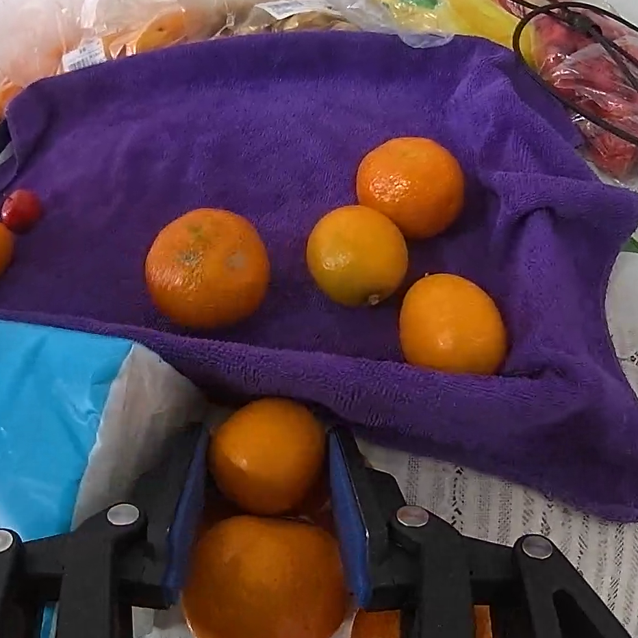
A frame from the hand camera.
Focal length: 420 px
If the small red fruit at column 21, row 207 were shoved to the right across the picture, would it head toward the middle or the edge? the middle
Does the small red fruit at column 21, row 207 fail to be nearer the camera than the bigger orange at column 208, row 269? yes
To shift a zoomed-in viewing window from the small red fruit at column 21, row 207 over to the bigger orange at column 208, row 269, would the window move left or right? right
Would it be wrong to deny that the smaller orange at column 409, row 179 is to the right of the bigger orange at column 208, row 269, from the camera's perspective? yes
